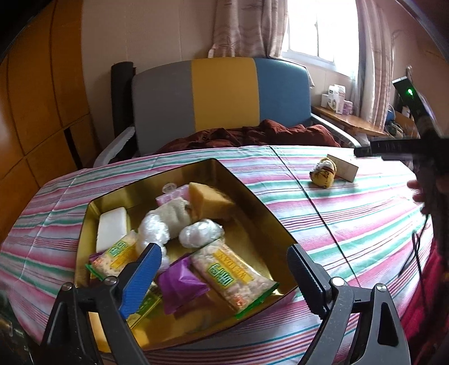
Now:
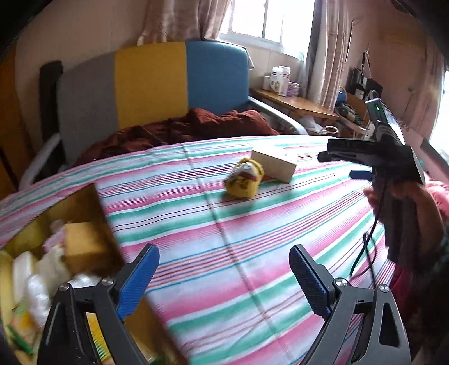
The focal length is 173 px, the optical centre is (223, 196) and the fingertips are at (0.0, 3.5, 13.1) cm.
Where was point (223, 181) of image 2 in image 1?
[309, 173]
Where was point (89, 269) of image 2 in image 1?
[211, 218]
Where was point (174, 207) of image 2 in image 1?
[276, 186]
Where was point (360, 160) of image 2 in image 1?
[401, 159]
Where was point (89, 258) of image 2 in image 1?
[219, 208]
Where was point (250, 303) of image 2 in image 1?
[336, 250]
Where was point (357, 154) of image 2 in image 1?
[401, 153]
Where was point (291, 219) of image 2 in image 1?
[356, 205]
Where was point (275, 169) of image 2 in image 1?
[343, 169]
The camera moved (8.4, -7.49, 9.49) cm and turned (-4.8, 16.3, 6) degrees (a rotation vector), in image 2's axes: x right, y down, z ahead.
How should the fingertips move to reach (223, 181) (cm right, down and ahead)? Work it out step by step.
Same point in image 1: (309, 173)
Lens distortion: too large to triangulate
Depth ≈ 29.4 cm
Right of the camera ≈ 0.1 cm
Down from the camera ≈ -2.7 cm
From the fingertips = (right, down, depth) - fingertips = (0.1, -2.7, 29.4) - (0.0, 3.5, 13.1) = (0.1, -6.2, 16.3) cm
Is that point where the fingertips would close? no
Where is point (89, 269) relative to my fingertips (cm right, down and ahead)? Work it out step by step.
Same point in image 1: (211, 218)
Lens distortion: too large to triangulate
Depth ≈ 15.1 cm
Right of the camera ≈ -16.6 cm
Down from the camera ≈ 8.9 cm
From the fingertips = (right, down, depth) - fingertips = (-16.6, 8.9, 15.1) - (0.0, 3.5, 13.1) = (-16.6, 5.4, 2.0) cm
Is that point where the fingertips would close? no
